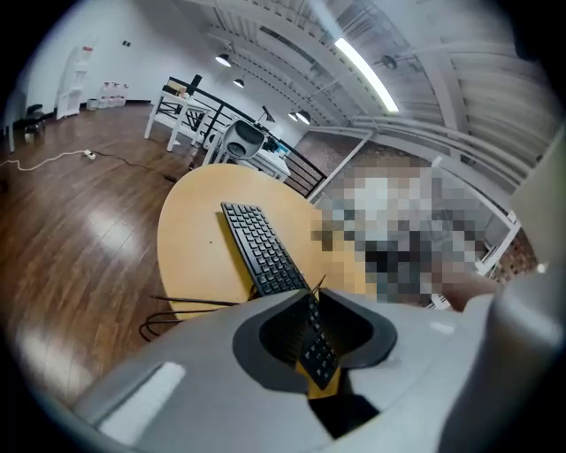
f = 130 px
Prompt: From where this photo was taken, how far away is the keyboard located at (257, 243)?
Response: 31 cm.

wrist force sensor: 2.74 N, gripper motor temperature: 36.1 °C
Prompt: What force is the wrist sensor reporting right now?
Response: The wrist force sensor is reporting 2.74 N.

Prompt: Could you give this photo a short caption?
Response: Gripper reaching over a keyboard on a wooden table

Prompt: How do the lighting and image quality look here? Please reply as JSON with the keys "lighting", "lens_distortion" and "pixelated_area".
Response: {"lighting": "bright indoor ceiling lights", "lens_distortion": "strong fisheye", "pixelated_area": true}

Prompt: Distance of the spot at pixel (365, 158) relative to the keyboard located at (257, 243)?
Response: 327 cm.

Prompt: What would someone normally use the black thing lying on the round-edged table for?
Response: Typing on a computer

